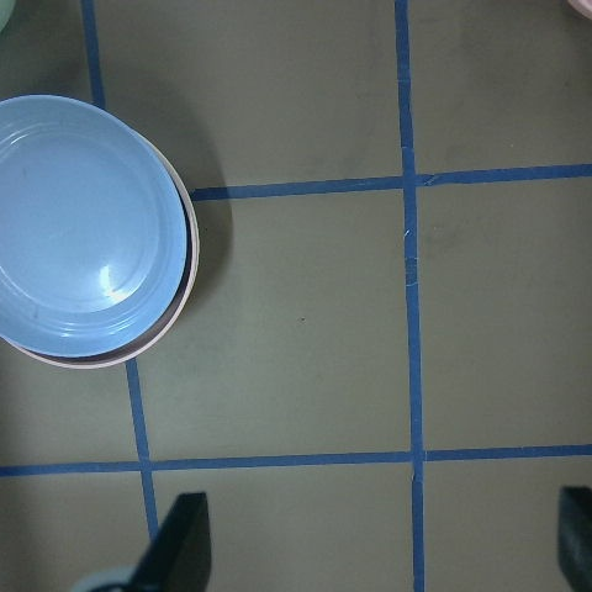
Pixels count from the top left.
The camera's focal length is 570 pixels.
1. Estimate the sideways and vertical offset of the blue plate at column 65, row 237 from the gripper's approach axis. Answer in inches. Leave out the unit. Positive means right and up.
[-9.4, 2.9]
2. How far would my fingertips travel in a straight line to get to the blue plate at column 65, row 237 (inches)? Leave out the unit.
15.8
